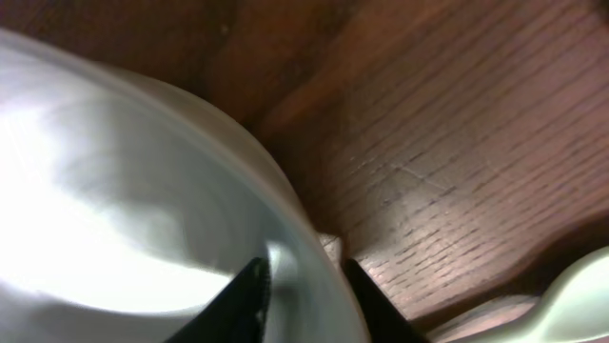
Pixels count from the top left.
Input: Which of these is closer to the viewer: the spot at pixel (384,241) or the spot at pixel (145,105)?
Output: The spot at pixel (145,105).
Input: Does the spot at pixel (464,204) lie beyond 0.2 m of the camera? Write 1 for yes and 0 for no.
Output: 0
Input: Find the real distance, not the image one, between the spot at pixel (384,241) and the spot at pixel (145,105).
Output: 0.076 m.
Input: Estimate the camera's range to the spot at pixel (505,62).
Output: 0.075 m.
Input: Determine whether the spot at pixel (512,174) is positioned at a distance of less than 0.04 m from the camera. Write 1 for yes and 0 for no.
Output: 0
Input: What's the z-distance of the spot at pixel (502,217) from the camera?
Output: 0.091 m.
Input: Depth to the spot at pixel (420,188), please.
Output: 0.088 m.
